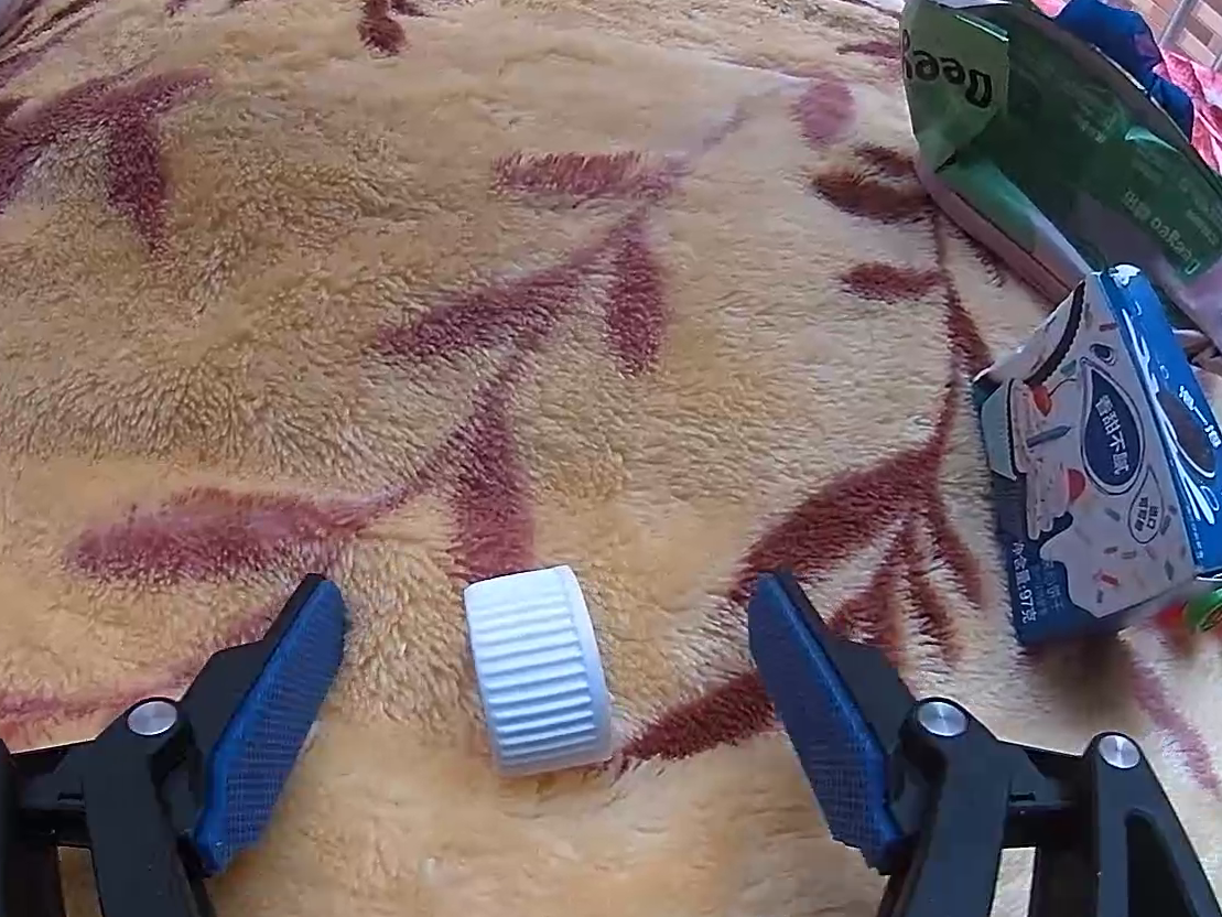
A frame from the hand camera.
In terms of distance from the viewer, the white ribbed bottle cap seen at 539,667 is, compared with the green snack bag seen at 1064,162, closer.
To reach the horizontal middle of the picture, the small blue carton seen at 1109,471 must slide left.
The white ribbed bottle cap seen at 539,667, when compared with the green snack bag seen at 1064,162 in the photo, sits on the left.
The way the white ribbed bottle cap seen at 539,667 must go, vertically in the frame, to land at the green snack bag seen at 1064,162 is up.
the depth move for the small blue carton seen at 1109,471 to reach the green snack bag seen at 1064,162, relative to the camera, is farther
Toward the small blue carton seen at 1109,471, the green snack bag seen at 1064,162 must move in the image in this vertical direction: down.
